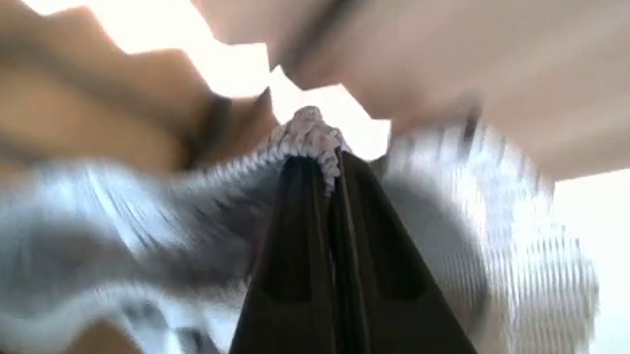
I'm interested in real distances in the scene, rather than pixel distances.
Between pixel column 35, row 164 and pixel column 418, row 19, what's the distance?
about 65.0 centimeters

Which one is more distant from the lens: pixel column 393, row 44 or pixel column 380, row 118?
pixel column 380, row 118

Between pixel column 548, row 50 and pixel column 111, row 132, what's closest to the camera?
pixel column 548, row 50

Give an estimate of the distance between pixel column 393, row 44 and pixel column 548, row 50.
about 21.9 centimeters

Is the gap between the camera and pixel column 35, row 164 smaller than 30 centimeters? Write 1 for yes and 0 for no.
0

